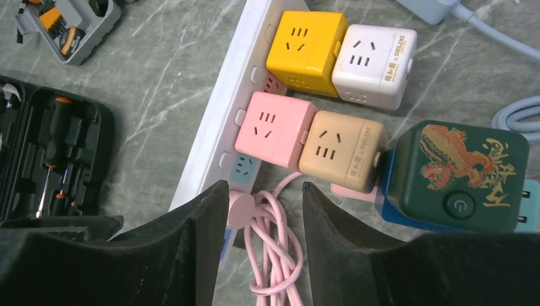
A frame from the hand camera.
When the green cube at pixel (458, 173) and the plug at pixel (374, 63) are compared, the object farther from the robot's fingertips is the plug.
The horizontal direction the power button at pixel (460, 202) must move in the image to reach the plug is left.
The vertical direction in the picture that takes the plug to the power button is down.
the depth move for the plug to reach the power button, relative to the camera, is closer
